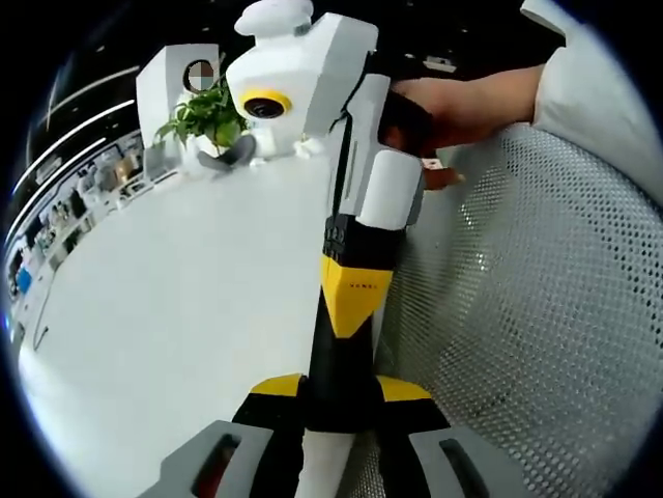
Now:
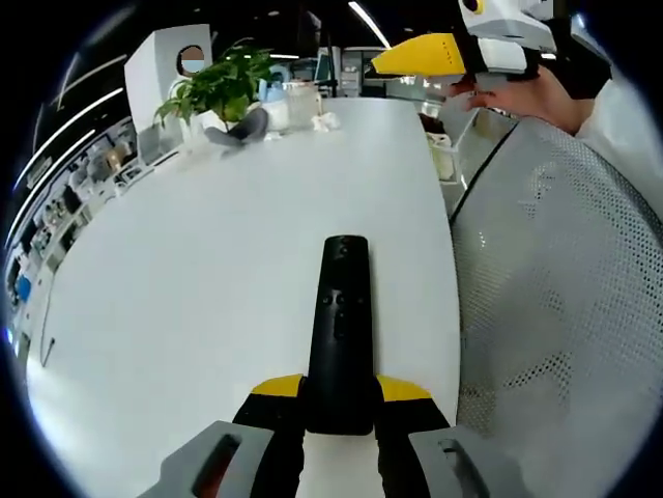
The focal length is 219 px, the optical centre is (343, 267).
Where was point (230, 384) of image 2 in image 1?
[169, 369]
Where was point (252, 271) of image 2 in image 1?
[205, 280]
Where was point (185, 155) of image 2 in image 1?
[182, 175]
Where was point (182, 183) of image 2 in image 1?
[173, 202]
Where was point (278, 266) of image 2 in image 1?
[225, 277]
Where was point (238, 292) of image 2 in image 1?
[191, 297]
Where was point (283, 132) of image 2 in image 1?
[268, 157]
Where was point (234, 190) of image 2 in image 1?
[211, 211]
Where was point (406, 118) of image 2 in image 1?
hidden
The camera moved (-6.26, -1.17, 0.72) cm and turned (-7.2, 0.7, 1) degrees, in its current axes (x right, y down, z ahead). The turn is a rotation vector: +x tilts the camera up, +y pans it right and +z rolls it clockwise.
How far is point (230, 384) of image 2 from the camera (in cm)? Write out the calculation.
Match in image 1: (169, 369)
Lens distortion: too large to triangulate
Depth by eye ~ 12.1 cm
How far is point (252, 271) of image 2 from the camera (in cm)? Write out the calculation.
Match in image 1: (205, 280)
Lens distortion: too large to triangulate
Depth by eye ~ 18.6 cm
